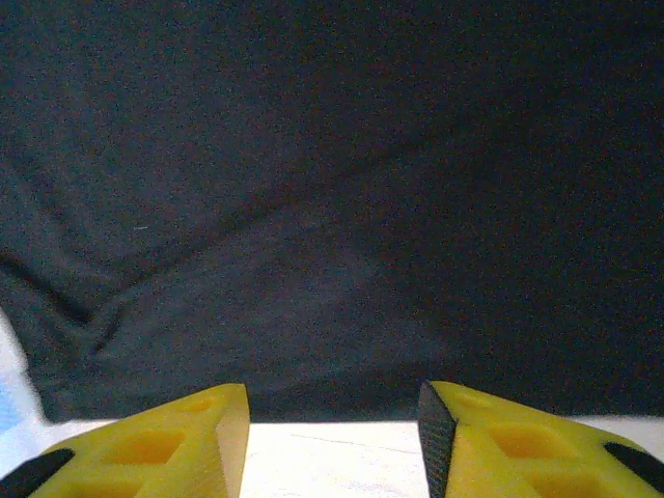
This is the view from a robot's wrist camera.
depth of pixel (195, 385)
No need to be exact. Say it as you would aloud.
thirty-one centimetres
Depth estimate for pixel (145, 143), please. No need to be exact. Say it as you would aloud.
twenty-four centimetres
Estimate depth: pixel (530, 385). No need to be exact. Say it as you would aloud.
seventeen centimetres
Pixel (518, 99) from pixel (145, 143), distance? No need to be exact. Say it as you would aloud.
twenty centimetres
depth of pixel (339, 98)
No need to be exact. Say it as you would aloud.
seventeen centimetres
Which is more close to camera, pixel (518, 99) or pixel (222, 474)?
pixel (222, 474)
